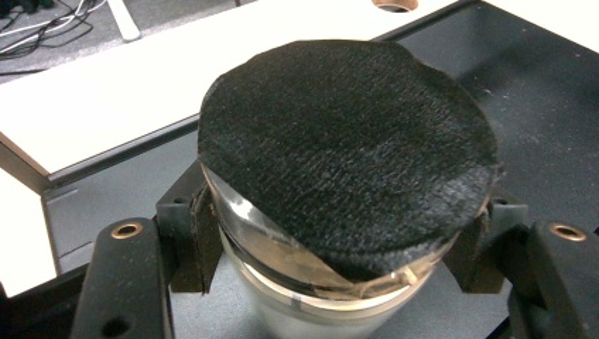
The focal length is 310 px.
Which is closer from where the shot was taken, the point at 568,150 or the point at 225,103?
the point at 225,103

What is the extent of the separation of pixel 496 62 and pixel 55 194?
1.040 feet

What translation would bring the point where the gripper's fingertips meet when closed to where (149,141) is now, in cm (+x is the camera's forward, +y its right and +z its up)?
(7.7, -10.4, 2.5)

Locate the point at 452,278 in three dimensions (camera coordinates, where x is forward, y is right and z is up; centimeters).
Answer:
(14.4, 7.2, -5.2)

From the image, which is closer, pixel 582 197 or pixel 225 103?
pixel 225 103

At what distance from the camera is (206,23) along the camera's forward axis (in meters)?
0.303

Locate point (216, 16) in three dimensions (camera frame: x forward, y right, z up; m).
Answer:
(0.310, -0.084, 0.156)

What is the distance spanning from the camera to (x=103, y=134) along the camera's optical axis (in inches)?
8.50

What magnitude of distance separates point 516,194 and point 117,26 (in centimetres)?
176.8

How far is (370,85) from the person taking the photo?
0.053m

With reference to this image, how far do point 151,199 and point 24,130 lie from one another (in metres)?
0.134

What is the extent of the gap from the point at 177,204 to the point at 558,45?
0.322 meters

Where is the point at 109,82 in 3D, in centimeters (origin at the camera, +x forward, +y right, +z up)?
(25.0, -15.6, 7.2)

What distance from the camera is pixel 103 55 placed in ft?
0.894

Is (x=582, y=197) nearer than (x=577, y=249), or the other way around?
(x=577, y=249)

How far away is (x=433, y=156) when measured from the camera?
1.72 inches

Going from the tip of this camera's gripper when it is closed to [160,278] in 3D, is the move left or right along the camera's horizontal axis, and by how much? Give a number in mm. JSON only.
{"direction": "left", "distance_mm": 35}

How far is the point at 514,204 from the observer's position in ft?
0.235

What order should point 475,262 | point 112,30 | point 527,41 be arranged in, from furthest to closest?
point 112,30 > point 527,41 > point 475,262

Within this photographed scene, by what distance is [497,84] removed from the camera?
0.739ft

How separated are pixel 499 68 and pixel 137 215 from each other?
0.896 ft

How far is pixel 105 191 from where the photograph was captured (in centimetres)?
17.3

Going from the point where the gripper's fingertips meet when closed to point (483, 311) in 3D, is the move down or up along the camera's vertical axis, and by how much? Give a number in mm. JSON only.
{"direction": "down", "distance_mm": 56}

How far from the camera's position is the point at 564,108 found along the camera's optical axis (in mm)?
210

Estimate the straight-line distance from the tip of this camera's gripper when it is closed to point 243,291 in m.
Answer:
0.066

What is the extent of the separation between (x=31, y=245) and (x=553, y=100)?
34.2cm

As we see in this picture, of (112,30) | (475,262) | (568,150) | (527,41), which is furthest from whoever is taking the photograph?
(112,30)
